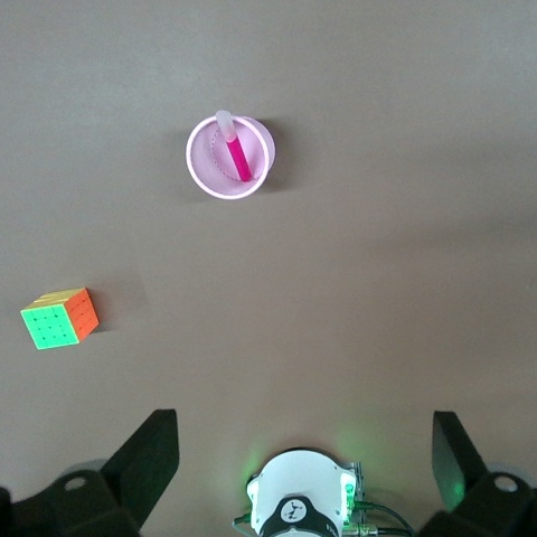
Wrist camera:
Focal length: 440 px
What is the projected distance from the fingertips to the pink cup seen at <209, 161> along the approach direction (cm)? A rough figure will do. 39 centimetres.
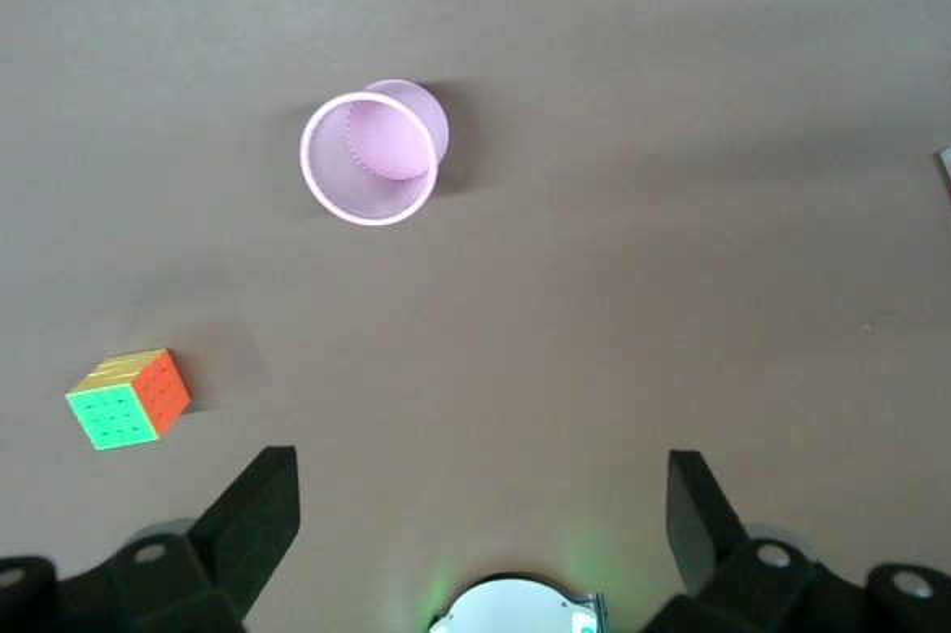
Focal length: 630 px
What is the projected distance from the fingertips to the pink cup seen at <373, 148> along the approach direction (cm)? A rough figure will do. 34 centimetres.
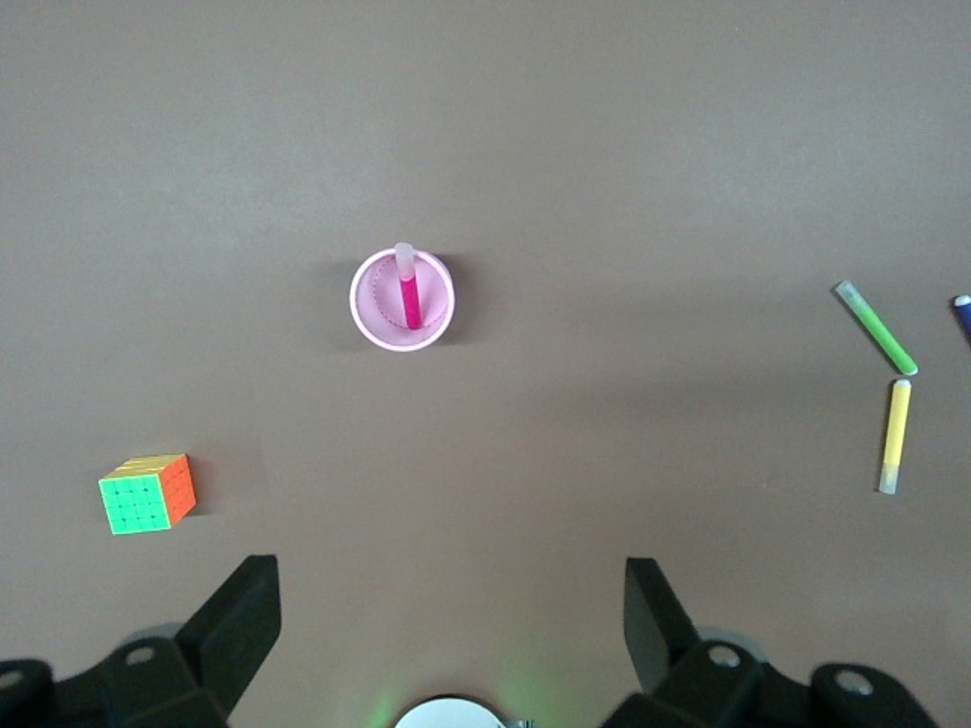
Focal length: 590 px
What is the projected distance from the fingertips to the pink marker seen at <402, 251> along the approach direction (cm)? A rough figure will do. 33 centimetres.
